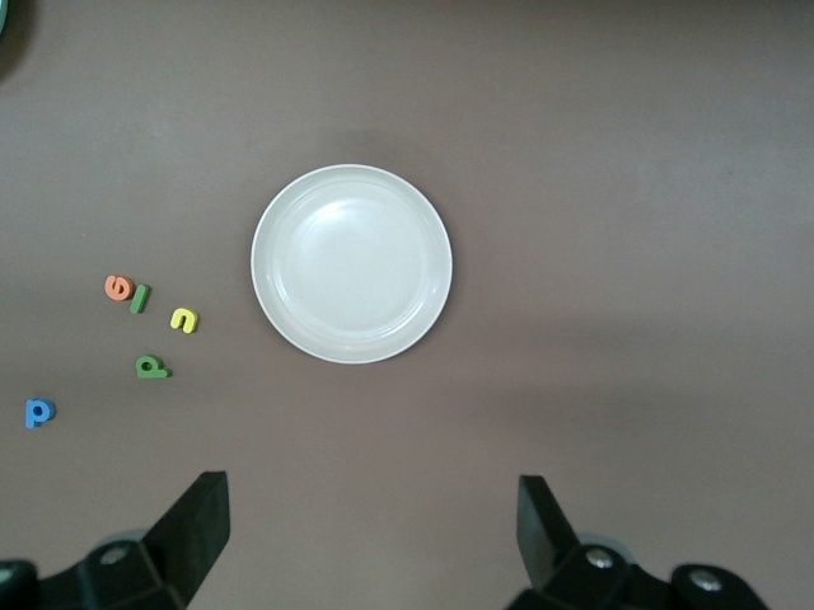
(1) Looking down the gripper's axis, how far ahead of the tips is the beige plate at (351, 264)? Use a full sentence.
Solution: The gripper's remaining advance to be level with the beige plate is 353 mm.
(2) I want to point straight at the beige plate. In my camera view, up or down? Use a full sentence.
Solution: As shown by the wrist cam, the gripper reaches the beige plate in aim by moving up.
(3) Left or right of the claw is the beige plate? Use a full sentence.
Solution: In the photo, the beige plate is found to the left of the gripper.
